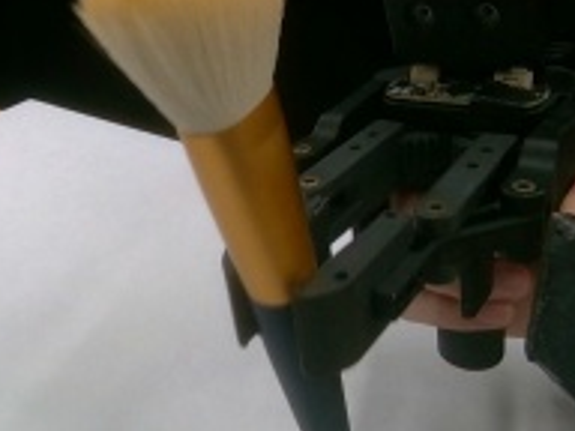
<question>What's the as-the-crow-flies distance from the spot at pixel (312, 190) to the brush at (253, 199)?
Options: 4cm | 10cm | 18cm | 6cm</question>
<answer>6cm</answer>
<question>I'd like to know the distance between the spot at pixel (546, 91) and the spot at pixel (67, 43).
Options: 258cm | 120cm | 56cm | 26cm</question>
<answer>120cm</answer>
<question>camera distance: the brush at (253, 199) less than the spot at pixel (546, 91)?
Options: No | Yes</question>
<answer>Yes</answer>
